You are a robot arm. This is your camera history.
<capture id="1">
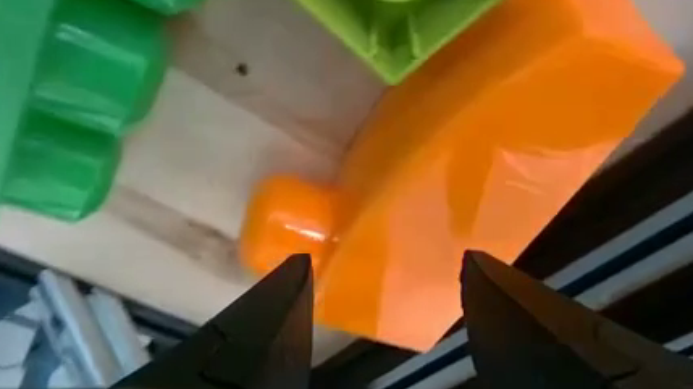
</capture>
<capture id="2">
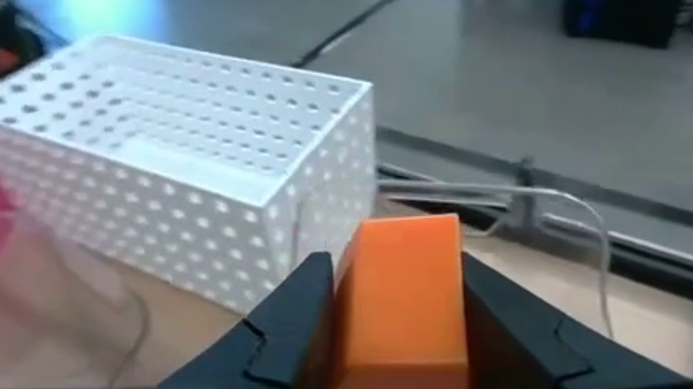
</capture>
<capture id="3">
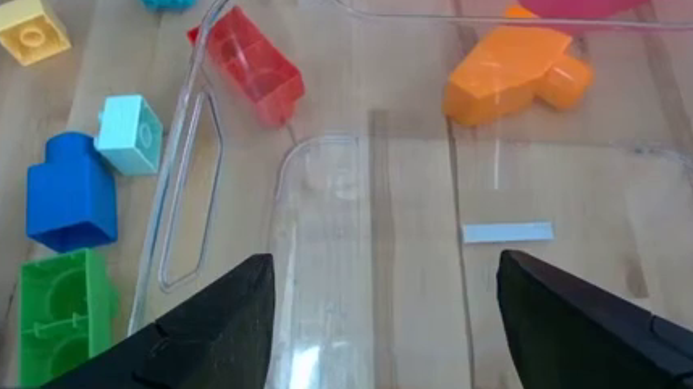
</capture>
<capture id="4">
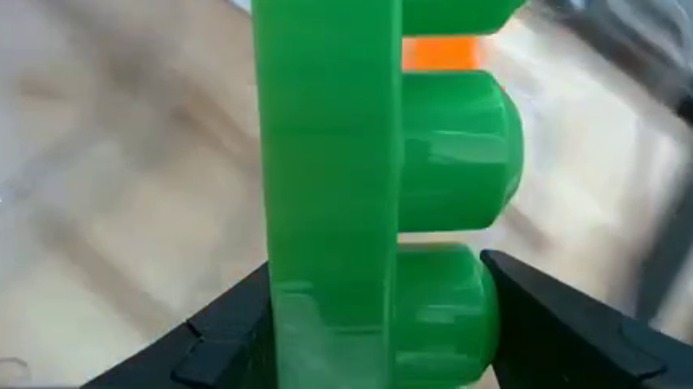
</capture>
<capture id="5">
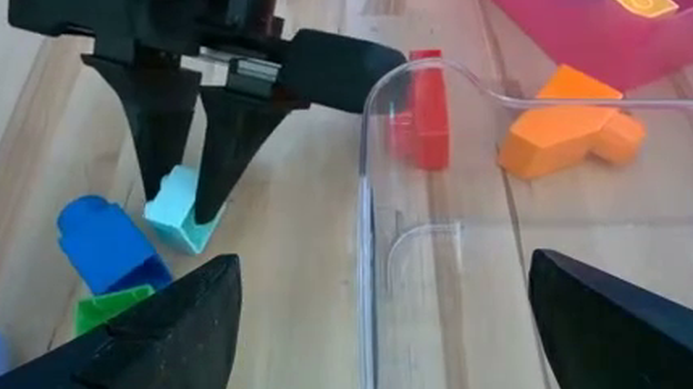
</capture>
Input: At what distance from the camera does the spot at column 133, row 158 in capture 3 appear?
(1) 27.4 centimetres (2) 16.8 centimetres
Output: 1
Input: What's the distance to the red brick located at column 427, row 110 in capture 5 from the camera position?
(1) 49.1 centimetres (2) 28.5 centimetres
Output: 2
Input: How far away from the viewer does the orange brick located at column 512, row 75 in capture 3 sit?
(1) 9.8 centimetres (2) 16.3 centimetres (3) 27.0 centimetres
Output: 3
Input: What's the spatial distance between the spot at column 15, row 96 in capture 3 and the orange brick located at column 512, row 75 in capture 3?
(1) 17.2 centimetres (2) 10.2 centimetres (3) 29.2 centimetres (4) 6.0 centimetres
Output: 3
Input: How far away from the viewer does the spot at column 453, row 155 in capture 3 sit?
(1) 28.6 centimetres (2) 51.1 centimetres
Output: 1
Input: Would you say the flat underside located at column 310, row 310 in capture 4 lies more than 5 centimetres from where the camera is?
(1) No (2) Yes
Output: 2
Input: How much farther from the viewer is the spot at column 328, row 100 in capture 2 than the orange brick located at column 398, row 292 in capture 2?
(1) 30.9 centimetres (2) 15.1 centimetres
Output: 1
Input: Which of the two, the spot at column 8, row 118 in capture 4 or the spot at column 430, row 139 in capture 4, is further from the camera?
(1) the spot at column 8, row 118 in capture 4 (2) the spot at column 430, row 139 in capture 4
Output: 1
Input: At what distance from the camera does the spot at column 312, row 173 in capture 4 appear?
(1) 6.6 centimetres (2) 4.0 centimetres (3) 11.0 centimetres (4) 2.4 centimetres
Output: 1
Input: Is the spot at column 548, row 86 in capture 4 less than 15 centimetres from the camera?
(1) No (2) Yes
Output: 1
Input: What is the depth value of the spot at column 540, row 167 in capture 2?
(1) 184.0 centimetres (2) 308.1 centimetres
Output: 1
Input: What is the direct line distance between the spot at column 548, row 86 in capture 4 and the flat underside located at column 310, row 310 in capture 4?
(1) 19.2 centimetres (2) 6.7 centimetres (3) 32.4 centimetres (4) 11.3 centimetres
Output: 3
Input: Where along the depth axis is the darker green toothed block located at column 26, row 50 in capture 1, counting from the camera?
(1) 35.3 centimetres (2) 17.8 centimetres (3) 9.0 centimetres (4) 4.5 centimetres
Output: 3
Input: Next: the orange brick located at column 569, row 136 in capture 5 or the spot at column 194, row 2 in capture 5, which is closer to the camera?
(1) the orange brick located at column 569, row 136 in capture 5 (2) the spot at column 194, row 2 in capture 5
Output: 2
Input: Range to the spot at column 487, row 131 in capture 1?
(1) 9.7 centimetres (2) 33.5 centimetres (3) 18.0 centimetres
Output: 1
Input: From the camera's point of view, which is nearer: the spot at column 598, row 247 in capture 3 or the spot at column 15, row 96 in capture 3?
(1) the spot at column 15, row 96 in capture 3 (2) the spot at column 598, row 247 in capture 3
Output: 2
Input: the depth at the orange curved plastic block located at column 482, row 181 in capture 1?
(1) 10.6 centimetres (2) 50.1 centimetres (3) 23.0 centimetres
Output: 1
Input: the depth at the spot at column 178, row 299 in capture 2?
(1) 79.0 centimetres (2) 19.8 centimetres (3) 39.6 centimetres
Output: 3
